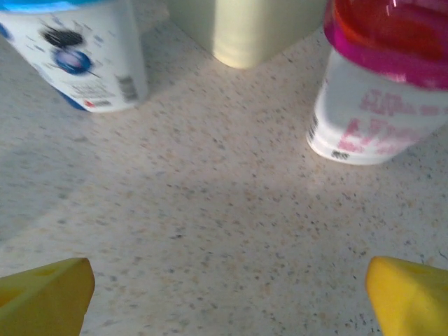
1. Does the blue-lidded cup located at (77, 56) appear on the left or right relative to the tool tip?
left
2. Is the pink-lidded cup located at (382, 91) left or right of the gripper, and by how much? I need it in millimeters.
right 68 millimeters
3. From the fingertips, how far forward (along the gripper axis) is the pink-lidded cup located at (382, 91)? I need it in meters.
about 0.055 meters
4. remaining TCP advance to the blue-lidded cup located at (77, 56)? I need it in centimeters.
about 9.9 centimeters
